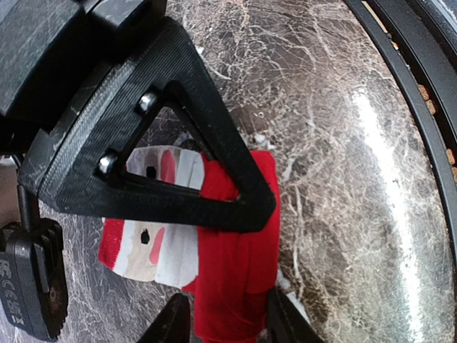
If the image were displayed upside down on a monitor, which of the red fabric sock @ <235, 279> or the black edge rail @ <411, 25> would a viewer see further up the screen? the red fabric sock
Suppose the image is rotated 180 degrees. Which of the black edge rail @ <411, 25> or the red fabric sock @ <235, 279> would end up nearer the top edge? the red fabric sock
With a horizontal ruler's zero at the left edge of the photo, which has the larger reading, the black edge rail @ <411, 25> or the red fabric sock @ <235, 279>? the black edge rail
With the camera held level facing north, which way from centre lies the black edge rail @ <411, 25>, east or west? east
